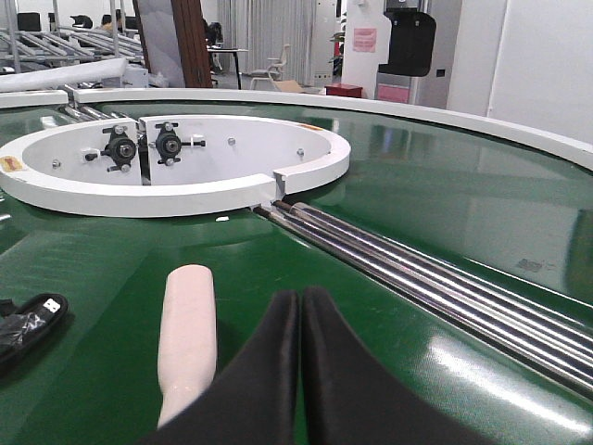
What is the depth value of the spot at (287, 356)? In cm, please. 8.7 centimetres.
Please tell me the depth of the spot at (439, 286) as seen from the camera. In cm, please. 49.1 centimetres.
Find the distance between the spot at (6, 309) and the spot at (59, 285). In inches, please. 2.8 inches.
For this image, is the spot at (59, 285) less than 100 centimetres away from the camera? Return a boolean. True
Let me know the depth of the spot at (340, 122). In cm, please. 137.7 centimetres.
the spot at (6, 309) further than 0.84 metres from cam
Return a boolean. False
